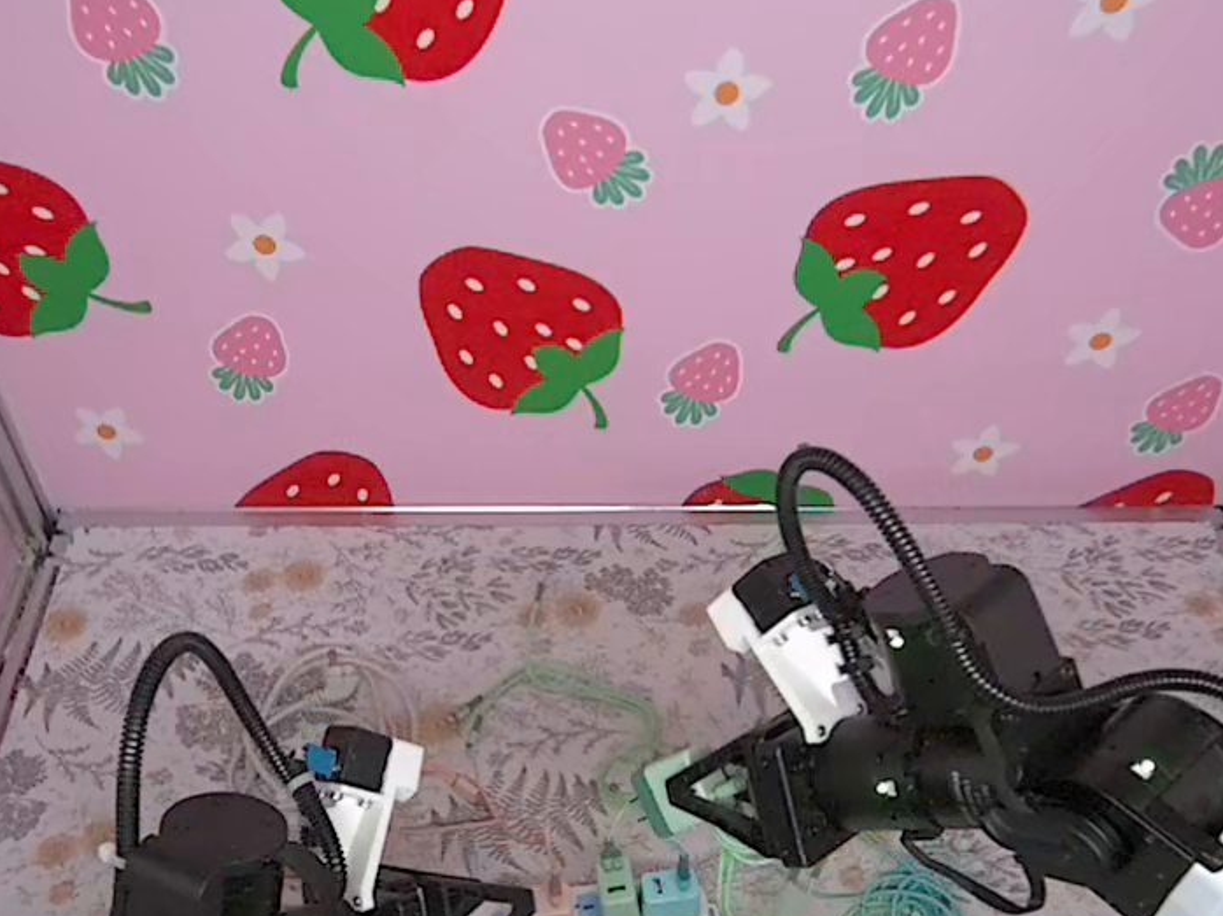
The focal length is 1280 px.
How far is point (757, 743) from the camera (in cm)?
63.5
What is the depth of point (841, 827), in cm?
63.8
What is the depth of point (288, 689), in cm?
110.3
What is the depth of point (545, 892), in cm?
89.6
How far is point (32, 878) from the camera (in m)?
0.999
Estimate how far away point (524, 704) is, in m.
1.102
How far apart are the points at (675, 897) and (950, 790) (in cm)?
35.9
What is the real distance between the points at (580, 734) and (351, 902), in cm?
45.2
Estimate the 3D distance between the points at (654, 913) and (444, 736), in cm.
26.6
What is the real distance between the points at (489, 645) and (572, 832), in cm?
21.0
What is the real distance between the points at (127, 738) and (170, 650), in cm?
4.7
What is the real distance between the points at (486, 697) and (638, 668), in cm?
13.6
